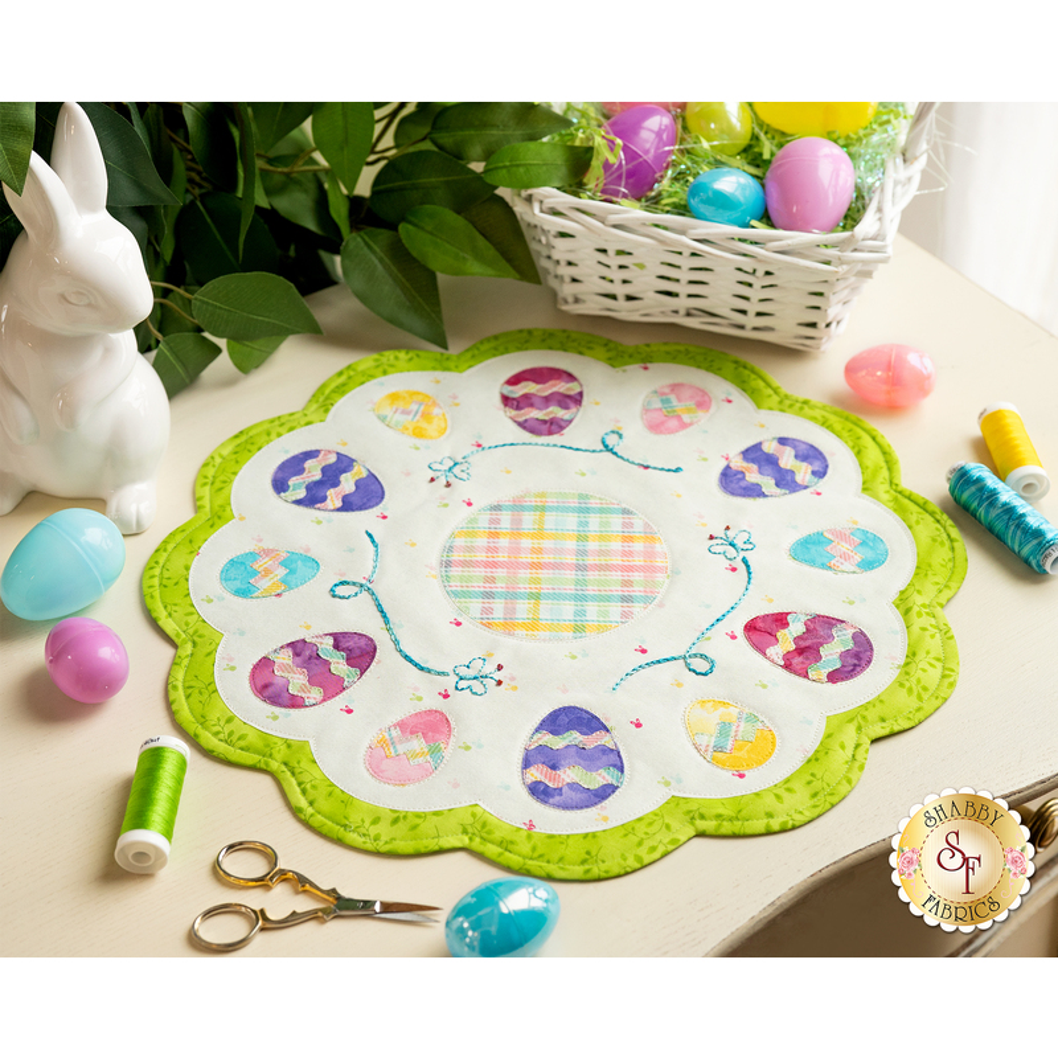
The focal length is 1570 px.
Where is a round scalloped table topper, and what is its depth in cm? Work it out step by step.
Location: (554, 602)
Edges: (151, 602), (958, 582)
Size in pixels = √((958 − 151)² + (602 − 582)²) = 807 px
True size ≈ 42.6 cm
Distance = focal length × true size ÷ size in pixels = 1570 × 42.6 ÷ 807 = 82.9 cm
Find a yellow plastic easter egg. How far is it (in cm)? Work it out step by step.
Location: (816, 118)
Edges: (757, 114), (872, 118)
Size in pixels = √((872 − 757)² + (118 − 114)²) = 115 px
True size ≈ 7.0 cm
Distance = focal length × true size ÷ size in pixels = 1570 × 7.0 ÷ 115 = 95.6 cm
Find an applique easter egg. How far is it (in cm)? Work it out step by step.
Location: (811, 646)
Edges: (742, 630), (872, 659)
Size in pixels = √((872 − 742)² + (659 − 630)²) = 133 px
True size ≈ 6.8 cm
Distance = focal length × true size ÷ size in pixels = 1570 × 6.8 ÷ 133 = 80.3 cm
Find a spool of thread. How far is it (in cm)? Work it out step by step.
Location: (152, 806)
Edges: (136, 873), (168, 738)
Size in pixels = √((168 − 136)² + (873 − 738)²) = 139 px
True size ≈ 6.4 cm
Distance = focal length × true size ÷ size in pixels = 1570 × 6.4 ÷ 139 = 72.3 cm
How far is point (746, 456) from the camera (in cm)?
90.8
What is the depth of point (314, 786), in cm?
75.1
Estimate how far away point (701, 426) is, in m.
0.930
